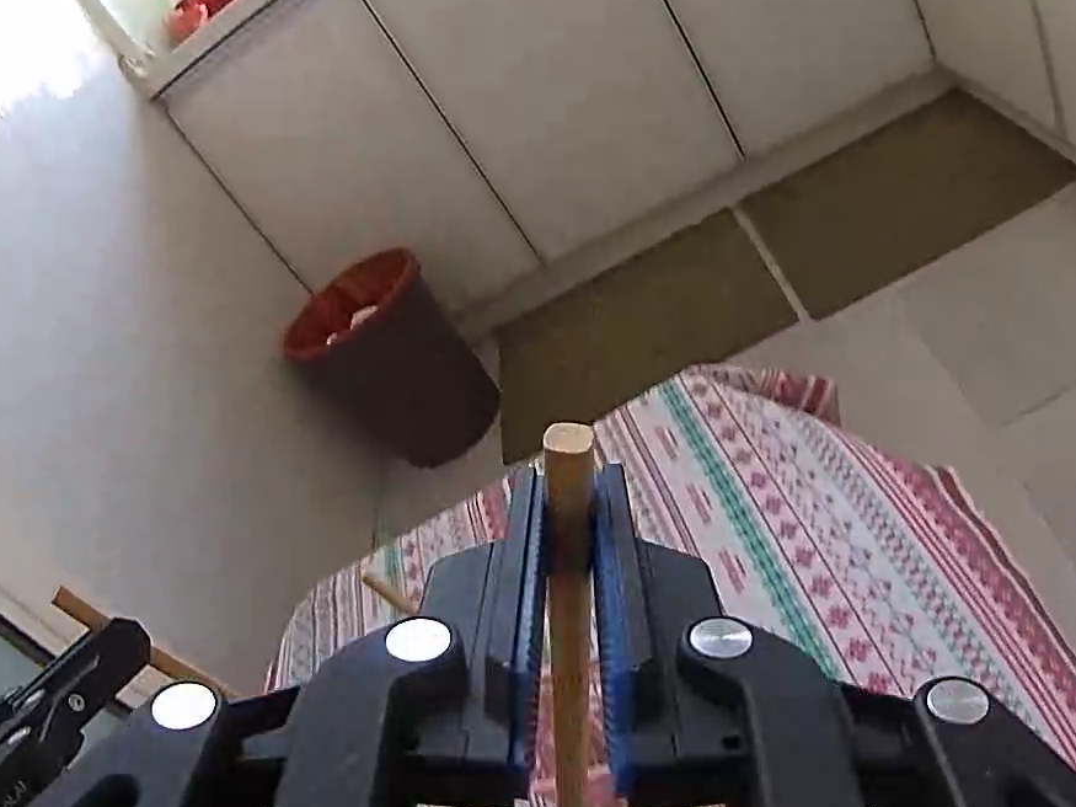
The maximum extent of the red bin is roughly 37.1 cm.
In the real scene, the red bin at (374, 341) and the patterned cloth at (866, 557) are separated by 80.9 cm, point to point.
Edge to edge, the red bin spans 22.4 cm.
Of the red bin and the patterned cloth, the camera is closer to the patterned cloth.
